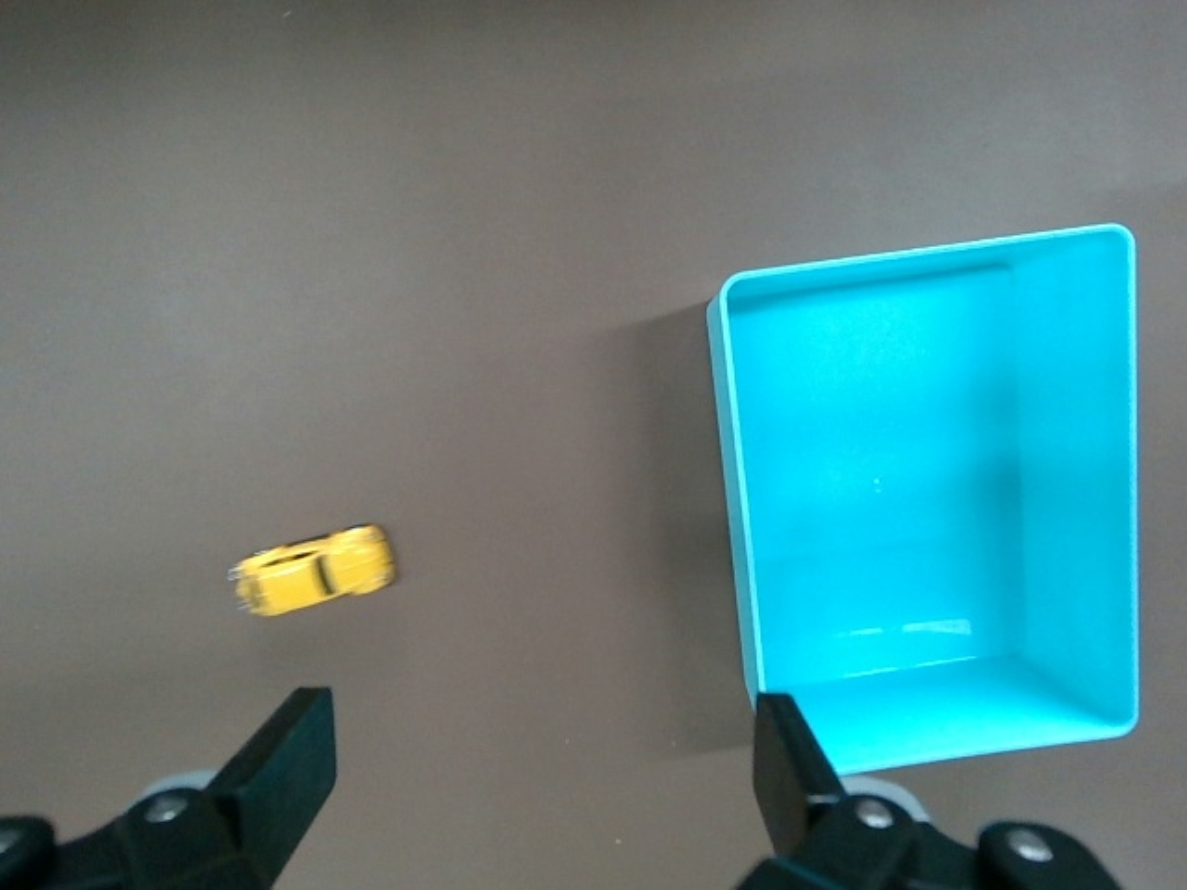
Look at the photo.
[INFO] camera range to the yellow beetle car at (312, 573): 503 mm
[INFO] physical length of the yellow beetle car at (312, 573): 120 mm
[INFO] the yellow beetle car at (312, 573) grasp width: 44 mm
[INFO] the turquoise bin at (737, 503) camera range: 452 mm
